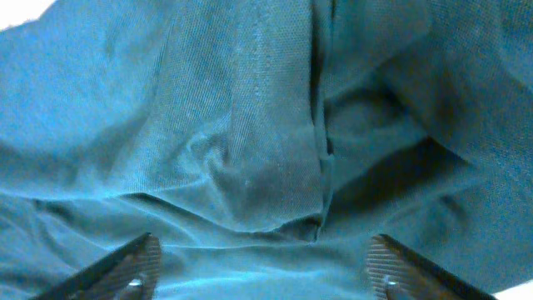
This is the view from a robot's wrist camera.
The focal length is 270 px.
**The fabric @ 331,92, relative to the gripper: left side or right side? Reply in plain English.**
Aligning the TCP with the fabric @ 331,92 requires a shift to the right.

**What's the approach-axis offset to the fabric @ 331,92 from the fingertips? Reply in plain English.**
Along the gripper's pointing direction, the fabric @ 331,92 lies ahead of the fingertips by 2.1 inches.

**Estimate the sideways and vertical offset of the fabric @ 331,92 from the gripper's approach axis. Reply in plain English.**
In gripper coordinates, pointing the fingers straight at the fabric @ 331,92 calls for a shift of 1.2 inches right and 1.7 inches up.

